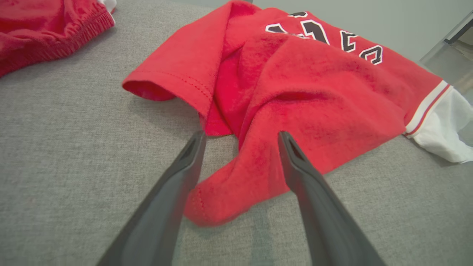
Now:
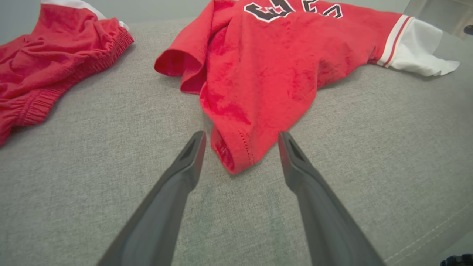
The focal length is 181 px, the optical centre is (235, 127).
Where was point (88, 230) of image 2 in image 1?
out of view
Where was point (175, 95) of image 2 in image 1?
[139, 126]
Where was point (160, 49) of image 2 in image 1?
[144, 46]
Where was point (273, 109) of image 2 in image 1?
[265, 191]
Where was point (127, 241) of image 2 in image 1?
on the gripper
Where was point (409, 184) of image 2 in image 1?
out of view
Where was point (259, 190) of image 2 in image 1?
out of view
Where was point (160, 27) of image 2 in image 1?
[159, 11]
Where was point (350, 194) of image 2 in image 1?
out of view
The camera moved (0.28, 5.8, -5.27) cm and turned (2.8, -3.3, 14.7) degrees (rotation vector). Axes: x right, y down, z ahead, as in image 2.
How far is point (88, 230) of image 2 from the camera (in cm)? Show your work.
Match in image 1: out of view, so can't triangulate
Estimated depth ≈ 11.8 cm
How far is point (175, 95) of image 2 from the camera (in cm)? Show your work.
Match in image 1: (139, 126)
Lens distortion: small
Corrected for the turn = (139, 126) rotated by (-2.8, 3.3, -14.7) degrees = (155, 157)
Shift in y = 157 − 95 = 62 px
Pixels from centre = 157 − 127 = 30 px
Depth = (focal length × move down − pixels from centre × move ahead) / shift = (181 × 5.8 − 30 × (-5.27)) / 62 = (1049.8 − (-158.1)) / 62 = 1207.9 / 62 = 19.5 cm
